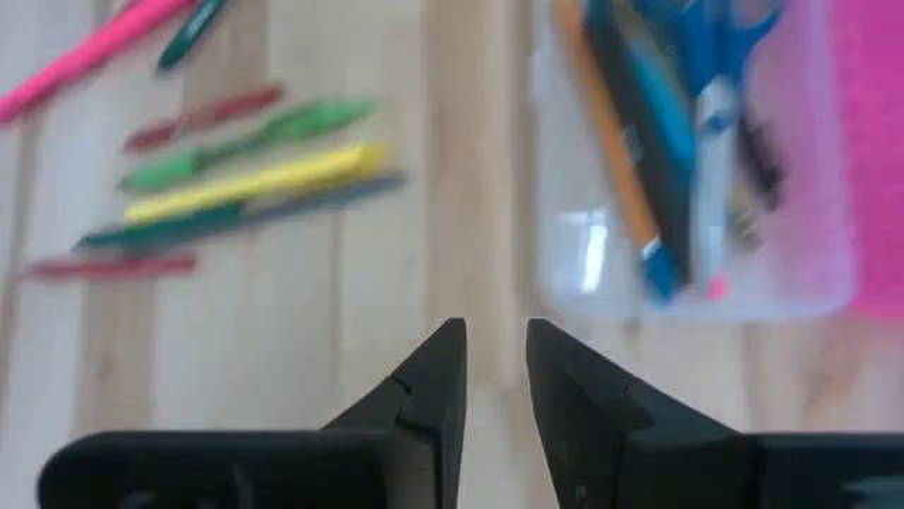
Distance from the claw tips to the red pen at 240,106 is estimated at 0.212 m.
Distance from the claw tips to the dark green pen at 187,30 is estimated at 0.252 m.
